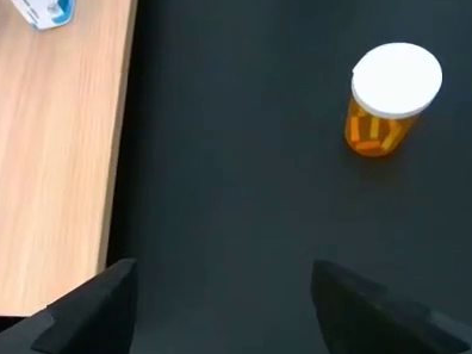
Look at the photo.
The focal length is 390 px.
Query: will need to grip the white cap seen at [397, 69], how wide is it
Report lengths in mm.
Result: About 46 millimeters across.
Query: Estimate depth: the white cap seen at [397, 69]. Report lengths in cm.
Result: Roughly 21.3 centimeters.
